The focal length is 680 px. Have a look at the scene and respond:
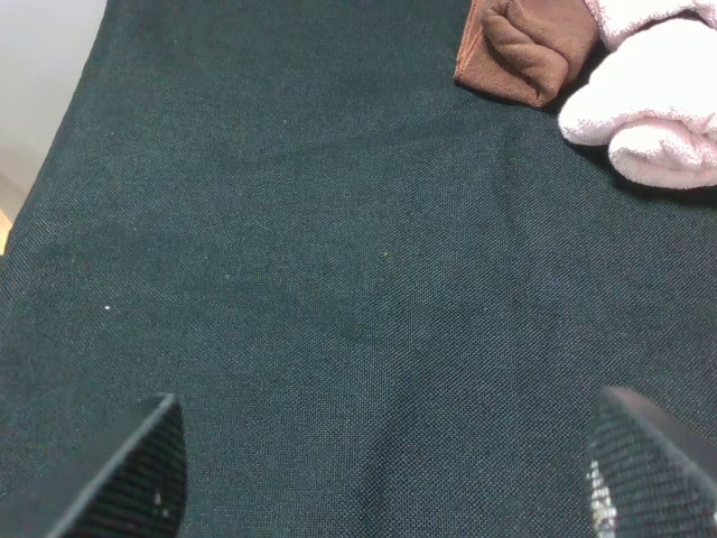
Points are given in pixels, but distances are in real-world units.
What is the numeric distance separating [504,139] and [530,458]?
0.227 metres

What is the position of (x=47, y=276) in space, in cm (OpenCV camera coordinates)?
(-18.7, 0.2, 40.5)

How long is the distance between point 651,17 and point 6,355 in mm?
453

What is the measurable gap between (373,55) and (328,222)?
0.161 meters

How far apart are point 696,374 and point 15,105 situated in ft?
2.008

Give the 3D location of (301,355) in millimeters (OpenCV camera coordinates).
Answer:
(-36, 47, 386)

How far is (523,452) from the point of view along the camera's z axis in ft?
1.191

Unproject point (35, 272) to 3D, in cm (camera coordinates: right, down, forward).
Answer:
(-19.5, 0.0, 40.6)

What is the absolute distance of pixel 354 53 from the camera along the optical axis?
1.710 feet

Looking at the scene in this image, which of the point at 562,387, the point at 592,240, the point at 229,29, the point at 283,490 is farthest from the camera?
the point at 229,29

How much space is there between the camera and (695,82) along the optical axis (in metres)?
0.419

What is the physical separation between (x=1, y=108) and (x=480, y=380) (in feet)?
1.722

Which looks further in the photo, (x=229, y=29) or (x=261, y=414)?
(x=229, y=29)

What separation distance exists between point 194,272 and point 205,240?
2.4cm

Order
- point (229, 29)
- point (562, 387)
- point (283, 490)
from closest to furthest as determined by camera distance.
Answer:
1. point (283, 490)
2. point (562, 387)
3. point (229, 29)

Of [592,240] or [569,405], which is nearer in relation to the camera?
[569,405]

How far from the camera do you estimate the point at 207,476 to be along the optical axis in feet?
1.144

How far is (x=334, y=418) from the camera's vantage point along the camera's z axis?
1.205 ft

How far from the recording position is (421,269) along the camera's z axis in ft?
1.381

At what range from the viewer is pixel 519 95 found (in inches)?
19.33

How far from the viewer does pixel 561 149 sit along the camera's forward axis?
480 millimetres

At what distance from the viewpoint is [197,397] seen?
0.371 m

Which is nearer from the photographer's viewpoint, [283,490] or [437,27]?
[283,490]
